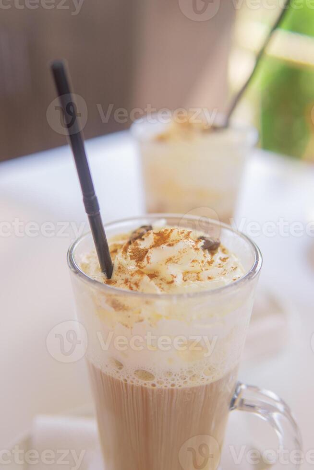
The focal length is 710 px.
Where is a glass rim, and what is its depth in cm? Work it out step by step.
Location: (163, 295)
Opposite edges: (68, 263), (261, 263)
Apparent size = 261 - 68 = 193 px
Real size ≈ 7.8 cm
Distance from the camera = focal length * real size / apparent size = 710 * 7.8 / 193 = 28.7 cm
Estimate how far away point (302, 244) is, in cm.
51.8
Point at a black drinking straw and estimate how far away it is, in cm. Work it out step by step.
Location: (81, 166)
Opposite edges: (56, 60), (108, 277)
Apparent size = sqrt((108 - 56)^2 + (277 - 60)^2) = 223 px
Real size ≈ 9.1 cm
Distance from the camera = focal length * real size / apparent size = 710 * 9.1 / 223 = 29.0 cm
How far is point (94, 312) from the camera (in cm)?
29.0
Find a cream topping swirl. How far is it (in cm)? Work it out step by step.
Location: (165, 262)
Opposite edges: (83, 261), (243, 268)
Apparent size = sqrt((243 - 83)^2 + (268 - 261)^2) = 160 px
Real size ≈ 6.8 cm
Distance from the camera = focal length * real size / apparent size = 710 * 6.8 / 160 = 30.2 cm
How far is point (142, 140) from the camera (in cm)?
50.1
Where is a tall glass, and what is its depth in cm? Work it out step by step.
Location: (193, 168)
Opposite edges: (141, 165), (243, 169)
Apparent size = sqrt((243 - 141)^2 + (169 - 165)^2) = 102 px
Real size ≈ 7.2 cm
Distance from the camera = focal length * real size / apparent size = 710 * 7.2 / 102 = 50.1 cm
